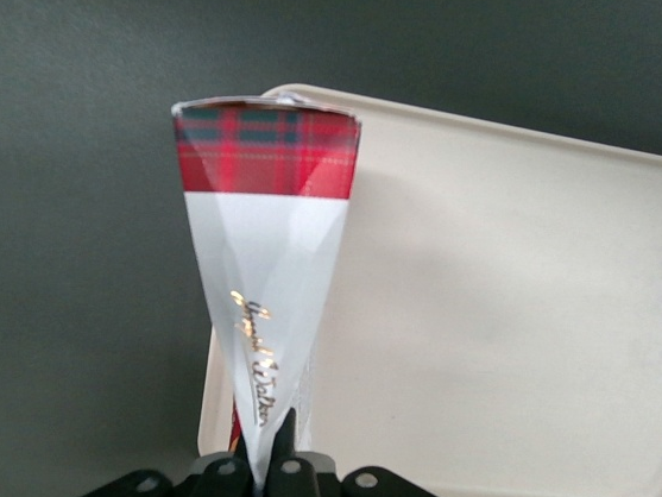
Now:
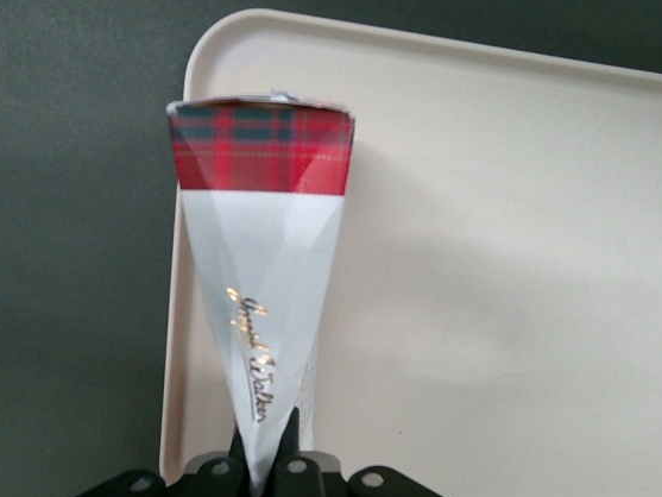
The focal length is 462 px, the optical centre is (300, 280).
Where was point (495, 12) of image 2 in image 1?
[476, 93]
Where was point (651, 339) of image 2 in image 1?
[593, 347]
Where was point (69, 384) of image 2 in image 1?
[127, 374]
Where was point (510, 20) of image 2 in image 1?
[488, 99]
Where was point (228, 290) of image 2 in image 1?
moved
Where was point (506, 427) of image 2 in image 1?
[478, 416]
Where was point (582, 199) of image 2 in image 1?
[541, 236]
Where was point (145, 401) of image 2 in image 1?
[188, 389]
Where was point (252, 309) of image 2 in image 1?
moved
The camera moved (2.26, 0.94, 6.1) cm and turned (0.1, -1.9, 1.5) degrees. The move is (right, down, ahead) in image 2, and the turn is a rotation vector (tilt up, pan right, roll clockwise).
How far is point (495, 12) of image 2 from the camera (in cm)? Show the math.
Match in image 1: (476, 93)
Lens distortion: small
Without the rotation = (476, 93) rotated by (-0.1, 1.9, -1.5) degrees = (489, 87)
Parallax in y = 87 - 12 = 75 px
Pixels from centre = 87 - 280 = -193 px
Depth = (focal length × move down - pixels from centre × move ahead) / parallax = (462 × 0.94 - (-193) × 6.1) / 75 = (434.28 - (-1177.3)) / 75 = 1611.58 / 75 = 21.5 cm
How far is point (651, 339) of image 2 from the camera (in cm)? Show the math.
Match in image 1: (593, 347)
Lens distortion: small
Without the rotation = (593, 347) rotated by (-0.1, 1.9, -1.5) degrees = (617, 341)
Parallax in x = 617 - 651 = -34 px
Pixels from centre = 617 - 300 = 317 px
Depth = (focal length × move right - pixels from centre × move ahead) / parallax = (462 × 2.26 - 317 × 6.1) / (-34) = (1044.12 - 1933.7) / (-34) = -889.58 / (-34) = 26.2 cm
